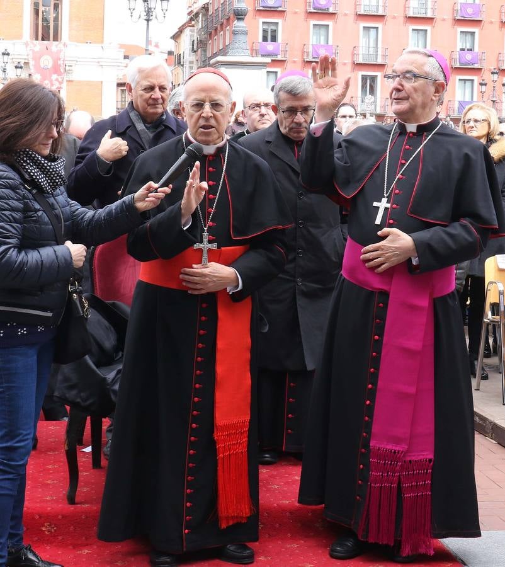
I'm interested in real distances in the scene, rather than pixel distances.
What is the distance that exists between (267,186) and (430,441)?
1.34 meters

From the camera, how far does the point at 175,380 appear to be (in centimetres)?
401

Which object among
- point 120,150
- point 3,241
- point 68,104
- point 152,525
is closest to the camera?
point 3,241

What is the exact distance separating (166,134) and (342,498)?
7.27ft

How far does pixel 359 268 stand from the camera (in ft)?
13.6

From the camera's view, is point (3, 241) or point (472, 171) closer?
point (3, 241)

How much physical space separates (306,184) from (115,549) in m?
1.86

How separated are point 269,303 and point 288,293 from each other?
0.12m

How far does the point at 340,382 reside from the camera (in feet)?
13.8

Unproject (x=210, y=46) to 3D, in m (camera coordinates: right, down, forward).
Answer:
(-2.72, -15.42, 60.22)

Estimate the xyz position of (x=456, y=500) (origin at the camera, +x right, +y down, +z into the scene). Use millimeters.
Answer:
(902, 957, 4086)

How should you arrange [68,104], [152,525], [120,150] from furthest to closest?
[68,104] → [120,150] → [152,525]

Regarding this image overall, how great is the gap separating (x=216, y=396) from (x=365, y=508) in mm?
827

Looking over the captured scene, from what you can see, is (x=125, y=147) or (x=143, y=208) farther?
(x=125, y=147)

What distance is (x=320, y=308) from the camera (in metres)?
5.29

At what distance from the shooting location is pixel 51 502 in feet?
14.8

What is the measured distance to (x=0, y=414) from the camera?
3523mm

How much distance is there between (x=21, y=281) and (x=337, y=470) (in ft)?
5.62

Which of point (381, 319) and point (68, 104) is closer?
point (381, 319)

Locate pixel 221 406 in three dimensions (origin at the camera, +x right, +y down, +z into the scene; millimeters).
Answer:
(-133, 535, 4023)

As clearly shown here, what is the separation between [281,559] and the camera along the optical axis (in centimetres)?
410

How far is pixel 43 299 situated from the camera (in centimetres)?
352

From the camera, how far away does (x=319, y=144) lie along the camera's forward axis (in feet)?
13.6
